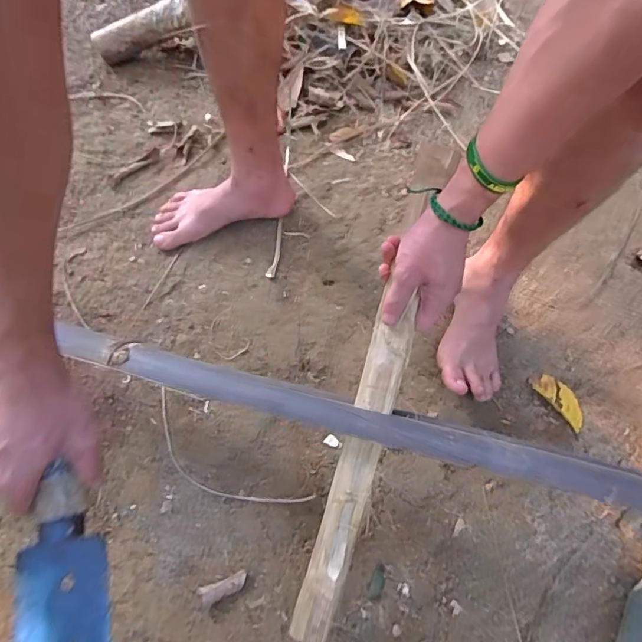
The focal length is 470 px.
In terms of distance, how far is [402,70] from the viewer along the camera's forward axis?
95.0cm

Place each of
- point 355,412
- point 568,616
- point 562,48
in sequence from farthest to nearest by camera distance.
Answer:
point 568,616
point 355,412
point 562,48

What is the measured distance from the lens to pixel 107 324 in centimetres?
73.9

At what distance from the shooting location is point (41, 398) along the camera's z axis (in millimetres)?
343

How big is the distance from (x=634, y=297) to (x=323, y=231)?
0.519 meters

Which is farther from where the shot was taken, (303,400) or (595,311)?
(595,311)

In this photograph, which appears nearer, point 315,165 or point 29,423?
point 29,423

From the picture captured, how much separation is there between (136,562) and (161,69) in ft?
3.038

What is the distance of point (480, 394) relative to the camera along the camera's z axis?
0.645m

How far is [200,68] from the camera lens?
973 millimetres

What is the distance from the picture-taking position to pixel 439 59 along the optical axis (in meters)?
0.951

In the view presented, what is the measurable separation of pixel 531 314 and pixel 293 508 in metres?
0.464

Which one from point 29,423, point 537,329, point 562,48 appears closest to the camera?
point 562,48

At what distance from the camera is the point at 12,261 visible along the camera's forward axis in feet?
0.928

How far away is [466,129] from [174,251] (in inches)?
23.27

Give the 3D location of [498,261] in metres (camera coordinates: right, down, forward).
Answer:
(0.236, -0.079, 0.631)

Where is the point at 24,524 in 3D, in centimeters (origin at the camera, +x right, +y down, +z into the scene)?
(-38.8, 26.7, 62.1)

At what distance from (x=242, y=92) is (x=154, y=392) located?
0.428 m

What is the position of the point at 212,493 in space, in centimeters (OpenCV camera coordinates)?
(-14.4, 23.0, 63.4)

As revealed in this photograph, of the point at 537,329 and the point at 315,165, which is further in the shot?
the point at 315,165

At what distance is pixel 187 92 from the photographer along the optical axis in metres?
0.959

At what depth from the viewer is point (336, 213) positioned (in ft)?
2.696

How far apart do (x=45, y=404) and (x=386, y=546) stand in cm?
43.4
